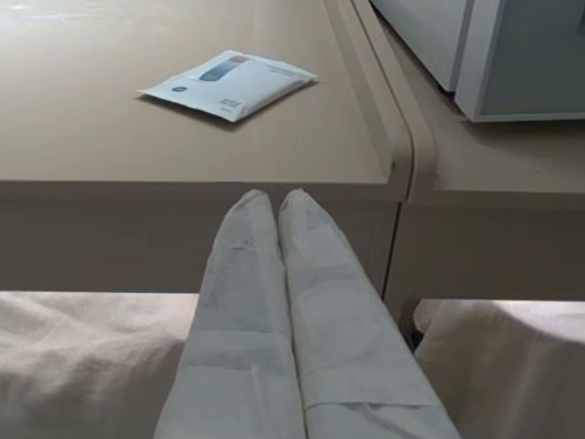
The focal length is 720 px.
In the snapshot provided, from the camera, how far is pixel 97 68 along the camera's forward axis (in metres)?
0.630

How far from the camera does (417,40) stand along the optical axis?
0.650 meters

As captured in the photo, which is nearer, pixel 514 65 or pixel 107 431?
pixel 514 65

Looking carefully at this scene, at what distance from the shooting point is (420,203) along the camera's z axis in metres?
0.498

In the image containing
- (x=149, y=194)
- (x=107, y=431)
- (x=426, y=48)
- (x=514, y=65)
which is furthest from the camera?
(x=107, y=431)

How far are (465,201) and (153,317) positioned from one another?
397 millimetres

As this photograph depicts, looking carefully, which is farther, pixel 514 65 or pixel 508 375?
pixel 508 375

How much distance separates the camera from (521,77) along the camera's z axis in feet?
1.755

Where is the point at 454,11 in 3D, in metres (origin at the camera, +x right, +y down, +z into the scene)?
(0.120, -0.158, 0.569)

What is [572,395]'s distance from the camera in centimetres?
77.8

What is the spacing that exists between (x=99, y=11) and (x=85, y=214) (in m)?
0.361

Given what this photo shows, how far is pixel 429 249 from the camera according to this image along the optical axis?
53.3cm

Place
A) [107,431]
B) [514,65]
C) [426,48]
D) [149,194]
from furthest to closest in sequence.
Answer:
[107,431] → [426,48] → [514,65] → [149,194]

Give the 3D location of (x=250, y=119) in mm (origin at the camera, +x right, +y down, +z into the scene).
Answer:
(-35, -77, 558)

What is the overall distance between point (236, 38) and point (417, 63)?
6.86 inches

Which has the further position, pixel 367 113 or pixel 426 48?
pixel 426 48

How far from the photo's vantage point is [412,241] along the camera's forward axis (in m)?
0.529

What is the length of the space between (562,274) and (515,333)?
0.814ft

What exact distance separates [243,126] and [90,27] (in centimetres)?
27.1

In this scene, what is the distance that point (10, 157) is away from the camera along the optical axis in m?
0.488

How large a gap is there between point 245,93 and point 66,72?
166 mm

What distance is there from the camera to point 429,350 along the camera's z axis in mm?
846

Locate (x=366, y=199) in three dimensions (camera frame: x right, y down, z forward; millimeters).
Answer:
(47, -13, 495)
